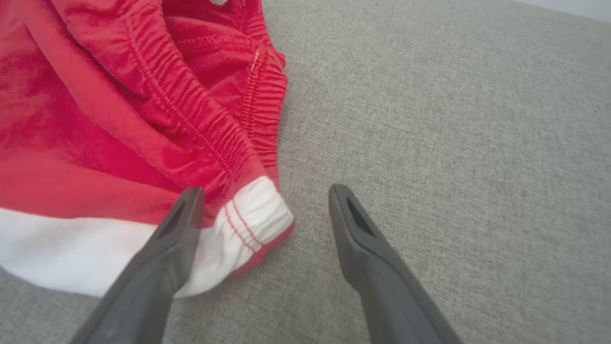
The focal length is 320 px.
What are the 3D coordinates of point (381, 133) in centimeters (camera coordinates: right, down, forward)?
(3.8, -1.9, 15.8)

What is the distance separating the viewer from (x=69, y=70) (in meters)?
0.13

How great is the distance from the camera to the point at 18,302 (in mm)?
102

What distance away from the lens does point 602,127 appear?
0.18 meters

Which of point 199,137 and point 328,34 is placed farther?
point 328,34

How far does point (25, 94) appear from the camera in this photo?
0.14 m

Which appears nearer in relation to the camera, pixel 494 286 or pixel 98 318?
pixel 98 318

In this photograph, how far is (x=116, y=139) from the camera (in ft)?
0.45

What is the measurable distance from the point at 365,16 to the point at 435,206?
16.1 cm

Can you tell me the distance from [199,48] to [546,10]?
307 millimetres

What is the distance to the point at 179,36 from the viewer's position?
0.473 ft

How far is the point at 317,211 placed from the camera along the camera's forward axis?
0.13m

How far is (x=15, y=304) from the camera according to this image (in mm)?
102

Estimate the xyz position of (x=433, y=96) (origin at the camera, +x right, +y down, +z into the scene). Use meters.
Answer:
(0.070, -0.042, 0.179)

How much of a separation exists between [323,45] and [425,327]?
17.8 centimetres

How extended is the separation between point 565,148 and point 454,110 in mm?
57

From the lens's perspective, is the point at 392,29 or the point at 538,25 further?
the point at 538,25

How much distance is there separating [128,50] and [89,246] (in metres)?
0.08

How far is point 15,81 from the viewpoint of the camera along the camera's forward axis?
13.5 cm

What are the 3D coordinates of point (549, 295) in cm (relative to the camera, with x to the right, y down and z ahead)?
(9.0, 4.6, 11.6)

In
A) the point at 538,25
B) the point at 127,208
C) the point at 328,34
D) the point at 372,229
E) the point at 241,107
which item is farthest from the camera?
the point at 538,25

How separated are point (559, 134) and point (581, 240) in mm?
64

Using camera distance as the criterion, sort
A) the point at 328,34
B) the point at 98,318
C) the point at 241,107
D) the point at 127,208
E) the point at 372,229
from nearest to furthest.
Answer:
the point at 98,318 < the point at 372,229 < the point at 127,208 < the point at 241,107 < the point at 328,34
